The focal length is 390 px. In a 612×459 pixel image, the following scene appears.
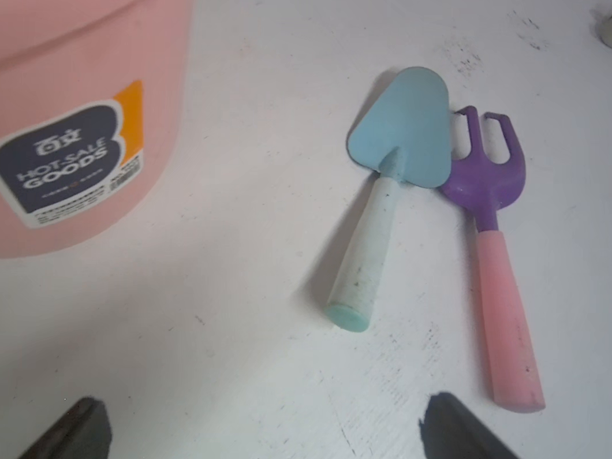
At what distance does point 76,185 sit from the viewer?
0.458 ft

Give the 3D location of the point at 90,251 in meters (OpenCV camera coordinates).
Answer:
(-0.124, 0.011, 0.214)

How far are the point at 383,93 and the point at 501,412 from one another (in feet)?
0.700

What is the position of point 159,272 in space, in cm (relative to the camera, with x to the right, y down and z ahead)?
(-8.6, 2.3, 22.2)

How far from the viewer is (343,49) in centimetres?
32.2

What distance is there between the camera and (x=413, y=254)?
0.908 feet

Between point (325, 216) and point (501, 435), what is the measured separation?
16.0 cm

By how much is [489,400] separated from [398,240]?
0.342ft

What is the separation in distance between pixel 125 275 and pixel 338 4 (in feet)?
0.916

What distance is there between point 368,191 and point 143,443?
0.197 m

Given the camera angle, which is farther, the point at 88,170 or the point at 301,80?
the point at 301,80

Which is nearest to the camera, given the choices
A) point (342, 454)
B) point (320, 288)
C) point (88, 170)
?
point (88, 170)

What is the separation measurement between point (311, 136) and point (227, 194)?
78 millimetres

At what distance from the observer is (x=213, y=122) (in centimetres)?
26.3

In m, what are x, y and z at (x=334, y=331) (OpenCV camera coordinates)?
(0.015, 0.056, 0.243)

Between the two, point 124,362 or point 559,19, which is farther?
point 559,19

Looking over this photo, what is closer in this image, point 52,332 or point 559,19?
point 52,332

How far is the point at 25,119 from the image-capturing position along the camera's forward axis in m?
0.095

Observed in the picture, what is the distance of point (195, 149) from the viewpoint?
9.95 inches

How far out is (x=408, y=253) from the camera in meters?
0.276

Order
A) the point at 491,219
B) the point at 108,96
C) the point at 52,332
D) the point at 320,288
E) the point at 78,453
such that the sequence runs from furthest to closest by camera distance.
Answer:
the point at 491,219 > the point at 320,288 > the point at 52,332 > the point at 108,96 > the point at 78,453

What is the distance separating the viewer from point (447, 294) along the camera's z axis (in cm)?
27.5

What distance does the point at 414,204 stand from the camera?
0.954 ft
